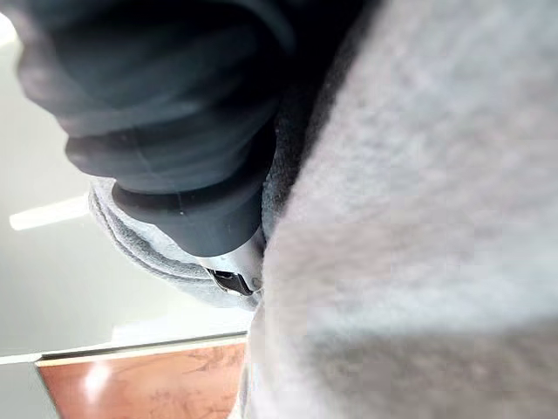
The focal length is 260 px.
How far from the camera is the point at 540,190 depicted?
0.134 feet

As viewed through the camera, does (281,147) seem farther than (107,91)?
Yes

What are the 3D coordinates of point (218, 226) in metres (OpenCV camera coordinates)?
(-0.014, 0.002, 0.069)

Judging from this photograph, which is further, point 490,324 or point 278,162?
point 278,162

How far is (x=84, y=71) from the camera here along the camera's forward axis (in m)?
0.042

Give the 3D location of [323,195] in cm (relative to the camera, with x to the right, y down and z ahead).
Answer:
(1.3, -0.6, 6.7)

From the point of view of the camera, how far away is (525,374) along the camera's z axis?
4.4cm

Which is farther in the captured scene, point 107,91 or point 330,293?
point 330,293

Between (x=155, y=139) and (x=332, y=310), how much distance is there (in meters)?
0.055

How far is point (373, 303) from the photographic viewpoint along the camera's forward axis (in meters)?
0.060

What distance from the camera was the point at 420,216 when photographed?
54mm

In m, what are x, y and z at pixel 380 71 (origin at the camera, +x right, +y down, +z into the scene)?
(0.021, -0.029, 0.052)

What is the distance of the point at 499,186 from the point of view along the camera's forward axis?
0.045m

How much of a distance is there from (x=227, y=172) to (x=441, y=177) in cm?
4.5

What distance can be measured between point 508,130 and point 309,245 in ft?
0.151

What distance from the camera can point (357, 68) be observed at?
0.055m

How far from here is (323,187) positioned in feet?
0.217

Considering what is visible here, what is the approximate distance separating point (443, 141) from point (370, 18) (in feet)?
0.097

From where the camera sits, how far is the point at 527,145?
0.141ft

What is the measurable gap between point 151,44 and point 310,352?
0.069 m

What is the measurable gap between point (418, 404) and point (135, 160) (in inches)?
2.95
